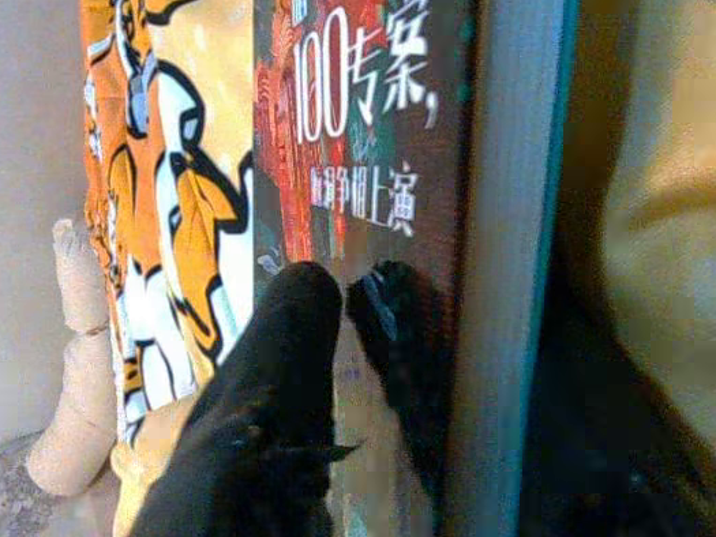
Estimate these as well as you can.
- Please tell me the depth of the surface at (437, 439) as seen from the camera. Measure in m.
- Close to 0.073 meters.
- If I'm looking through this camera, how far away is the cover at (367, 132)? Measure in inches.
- Around 3.5 inches.
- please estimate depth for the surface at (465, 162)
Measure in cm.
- I'd estimate 6.4 centimeters.
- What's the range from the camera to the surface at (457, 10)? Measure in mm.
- Looks like 62 millimeters.
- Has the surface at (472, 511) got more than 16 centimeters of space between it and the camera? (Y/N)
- N
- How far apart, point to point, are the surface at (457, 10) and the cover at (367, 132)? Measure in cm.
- Around 2.9 centimeters.
